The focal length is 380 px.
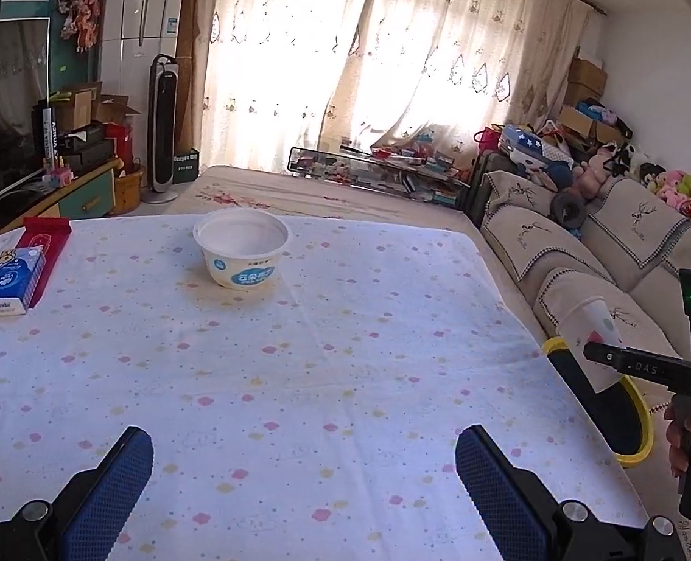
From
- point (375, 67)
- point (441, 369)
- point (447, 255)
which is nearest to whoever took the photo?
point (441, 369)

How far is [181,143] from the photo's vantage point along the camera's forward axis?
237.4 cm

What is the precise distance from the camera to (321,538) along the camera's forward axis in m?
0.172

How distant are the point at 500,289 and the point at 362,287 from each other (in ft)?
4.760

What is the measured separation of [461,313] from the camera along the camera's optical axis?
1.320 ft

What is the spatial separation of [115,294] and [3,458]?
0.607 ft

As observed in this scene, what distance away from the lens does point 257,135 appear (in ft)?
8.551

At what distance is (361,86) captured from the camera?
251.1 cm

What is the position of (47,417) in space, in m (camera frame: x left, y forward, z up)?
(0.198, 0.180, -0.086)

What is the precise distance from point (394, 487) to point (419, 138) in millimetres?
2810

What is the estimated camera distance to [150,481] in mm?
172

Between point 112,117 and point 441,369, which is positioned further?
point 112,117

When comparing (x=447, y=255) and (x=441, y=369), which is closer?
(x=441, y=369)

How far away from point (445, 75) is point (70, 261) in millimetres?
2786

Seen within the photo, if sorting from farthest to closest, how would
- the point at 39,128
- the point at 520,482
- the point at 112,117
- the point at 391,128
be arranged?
the point at 391,128 > the point at 112,117 > the point at 39,128 > the point at 520,482

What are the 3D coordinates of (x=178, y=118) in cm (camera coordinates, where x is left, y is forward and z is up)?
(110.1, 224.1, 115.7)

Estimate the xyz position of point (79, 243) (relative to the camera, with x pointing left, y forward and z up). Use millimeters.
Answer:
(287, 334, 50)

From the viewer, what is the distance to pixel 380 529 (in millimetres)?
184

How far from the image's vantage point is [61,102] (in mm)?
1306

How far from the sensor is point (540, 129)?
2.466 meters

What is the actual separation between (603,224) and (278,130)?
7.445 feet

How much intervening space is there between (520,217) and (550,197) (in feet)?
1.350

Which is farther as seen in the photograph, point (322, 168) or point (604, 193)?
point (322, 168)
